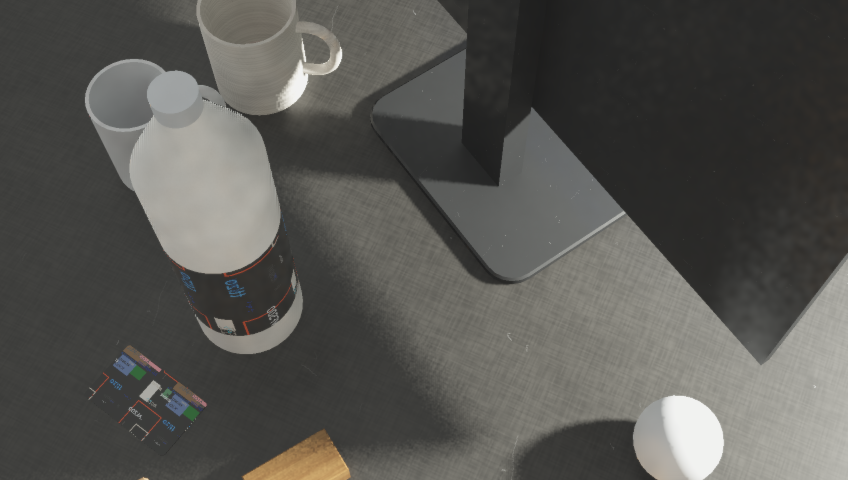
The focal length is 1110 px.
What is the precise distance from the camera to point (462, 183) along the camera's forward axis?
0.960m

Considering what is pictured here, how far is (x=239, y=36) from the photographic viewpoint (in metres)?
1.022

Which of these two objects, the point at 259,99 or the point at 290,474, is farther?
the point at 259,99

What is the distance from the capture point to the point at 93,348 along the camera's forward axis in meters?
0.903

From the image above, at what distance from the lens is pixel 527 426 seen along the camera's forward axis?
0.872 meters

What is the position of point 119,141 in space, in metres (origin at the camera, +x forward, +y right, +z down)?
(0.889, -0.245, -0.079)

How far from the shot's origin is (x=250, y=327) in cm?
85.3

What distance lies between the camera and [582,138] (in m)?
0.828

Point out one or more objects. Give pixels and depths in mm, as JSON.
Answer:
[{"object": "card", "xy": [146, 400], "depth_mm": 882}, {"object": "mug", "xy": [265, 63], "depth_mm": 939}]

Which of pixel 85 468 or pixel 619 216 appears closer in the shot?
pixel 85 468

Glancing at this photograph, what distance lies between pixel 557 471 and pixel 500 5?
0.357 m

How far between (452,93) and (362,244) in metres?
0.168

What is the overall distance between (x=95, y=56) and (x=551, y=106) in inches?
17.83

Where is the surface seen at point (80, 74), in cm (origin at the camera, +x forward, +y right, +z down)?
(102.6, -31.9, -15.4)

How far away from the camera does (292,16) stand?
928 mm

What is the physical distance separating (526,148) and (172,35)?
0.354 meters

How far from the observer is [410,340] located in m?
0.905

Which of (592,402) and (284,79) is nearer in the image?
(592,402)
